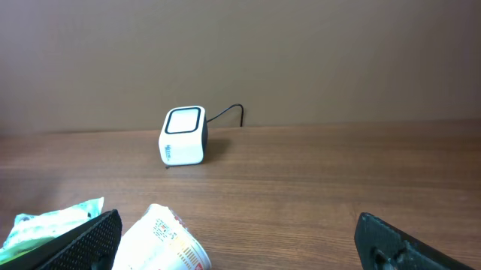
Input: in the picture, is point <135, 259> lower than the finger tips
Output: Yes.
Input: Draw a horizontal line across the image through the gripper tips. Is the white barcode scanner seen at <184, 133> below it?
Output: No.
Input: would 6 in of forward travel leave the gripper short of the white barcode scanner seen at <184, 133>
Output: Yes.
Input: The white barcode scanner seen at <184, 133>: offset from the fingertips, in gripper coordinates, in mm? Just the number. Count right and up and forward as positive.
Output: (-111, -132, 375)
